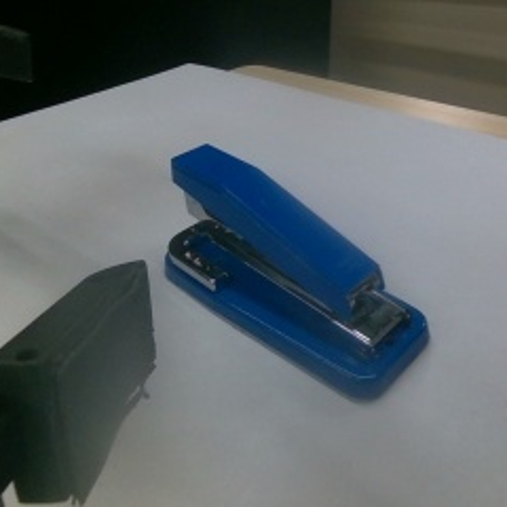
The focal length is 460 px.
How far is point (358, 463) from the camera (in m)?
0.152
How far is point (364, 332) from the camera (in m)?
0.174
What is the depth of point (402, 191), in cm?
29.2
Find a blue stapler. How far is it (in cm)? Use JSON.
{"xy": [260, 258], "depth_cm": 20.4}
